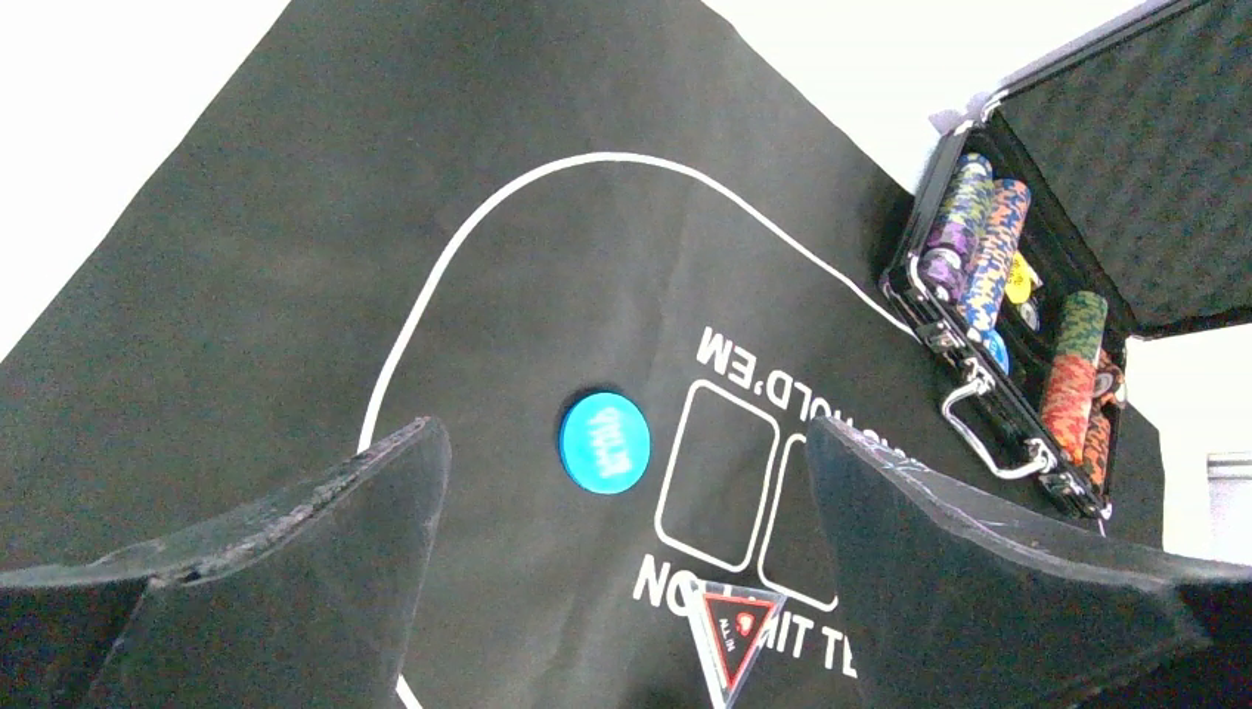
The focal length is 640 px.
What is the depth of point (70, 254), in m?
0.22
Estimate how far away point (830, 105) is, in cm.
48.6
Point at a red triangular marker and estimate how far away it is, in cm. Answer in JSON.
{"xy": [733, 612], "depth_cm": 33.6}
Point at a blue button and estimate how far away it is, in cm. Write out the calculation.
Location: (606, 439)
Edge pixels: (604, 393), (604, 494)
Size in the image = 494 − 393 = 101 px
True size ≈ 5.0 cm
Depth = focal length × true size / size in the image = 640 × 5.0 / 101 = 31.7 cm
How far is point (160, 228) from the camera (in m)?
0.24
